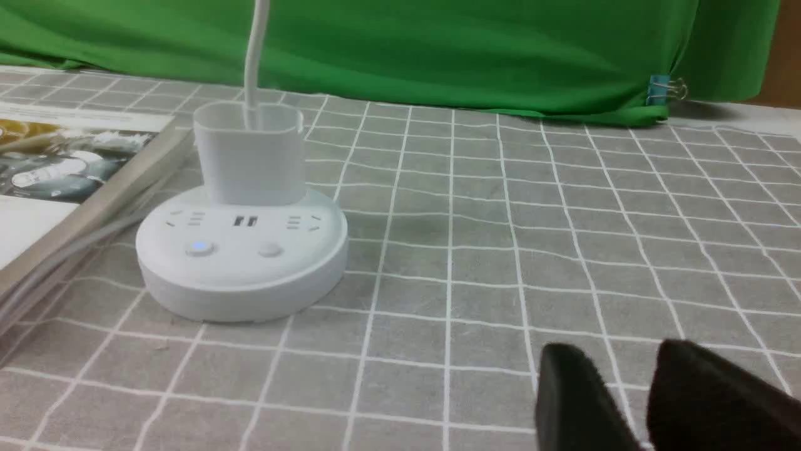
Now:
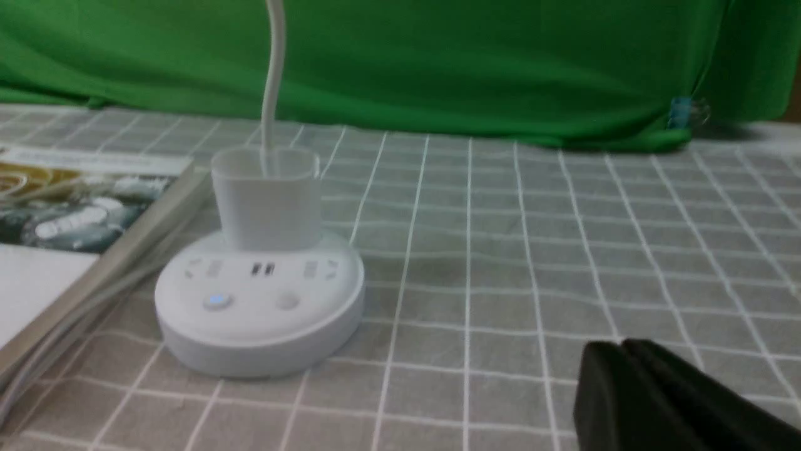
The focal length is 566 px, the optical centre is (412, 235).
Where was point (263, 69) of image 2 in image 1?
[245, 35]
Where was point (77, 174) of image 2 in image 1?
[55, 128]
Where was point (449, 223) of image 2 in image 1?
[432, 187]
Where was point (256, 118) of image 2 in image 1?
[238, 82]
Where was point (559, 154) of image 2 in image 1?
[540, 126]
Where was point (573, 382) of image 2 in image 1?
[551, 332]
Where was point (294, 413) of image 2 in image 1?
[278, 355]
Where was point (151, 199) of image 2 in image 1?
[132, 153]
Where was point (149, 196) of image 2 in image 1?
[129, 150]
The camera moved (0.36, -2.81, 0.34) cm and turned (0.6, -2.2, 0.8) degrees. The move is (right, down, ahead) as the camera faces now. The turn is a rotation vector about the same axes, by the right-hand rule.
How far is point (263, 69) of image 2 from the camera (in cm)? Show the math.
Match in image 1: (245, 35)
Lens distortion: small
Without the rotation = (245, 35) rotated by (-0.6, 2.2, -0.8) degrees = (266, 46)
Parallax in y = 46 - 69 = -23 px
Pixels from centre = 46 - 235 = -189 px
Depth = (focal length * move down - pixels from centre * move ahead) / parallax = (566 * (-2.81) - (-189) * 0.34) / (-23) = (-1590.46 - (-64.26)) / (-23) = -1526.2 / (-23) = 66.4 cm
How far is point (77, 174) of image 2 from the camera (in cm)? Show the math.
Match in image 1: (55, 128)
Lens distortion: small
Without the rotation = (55, 128) rotated by (-0.6, 2.2, -0.8) degrees = (84, 141)
Parallax in y = 141 - 174 = -33 px
Pixels from centre = 141 - 235 = -94 px
Depth = (focal length * move down - pixels from centre * move ahead) / parallax = (566 * (-2.81) - (-94) * 0.34) / (-33) = (-1590.46 - (-31.96)) / (-33) = -1558.5 / (-33) = 47.2 cm
